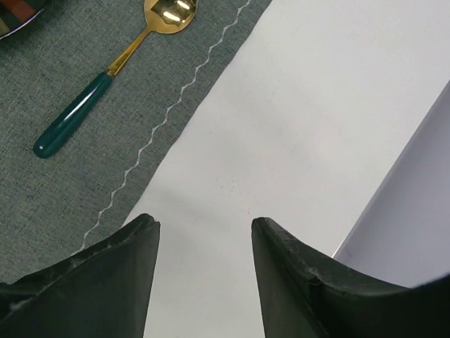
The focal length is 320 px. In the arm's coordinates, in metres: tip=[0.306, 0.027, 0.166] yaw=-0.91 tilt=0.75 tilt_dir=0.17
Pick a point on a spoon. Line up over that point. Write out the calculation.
Spoon: pixel (114, 66)
Going straight down, the gripper lands at: (138, 166)
Gap right in the picture ≈ -0.016 m
Gap up in the picture ≈ 0.085 m
Picture right, in the arm's axes = (cos(yaw), sin(yaw)) = (cos(-0.91), sin(-0.91)) = (0.614, -0.790)
Picture up, in the arm's axes = (-sin(yaw), cos(yaw)) = (0.790, 0.614)
Move = gap right × picture right + gap up × picture up = -0.016 × (0.614, -0.790) + 0.085 × (0.790, 0.614) = (0.057, 0.065) m
Target = tip + move = (0.306, 0.027) + (0.057, 0.065) = (0.363, 0.092) m
Distance to move = √(0.057² + 0.065²) = 0.086 m
Lined up to begin with (within 0.02 m)? 0.086 ≥ 0.02, so no
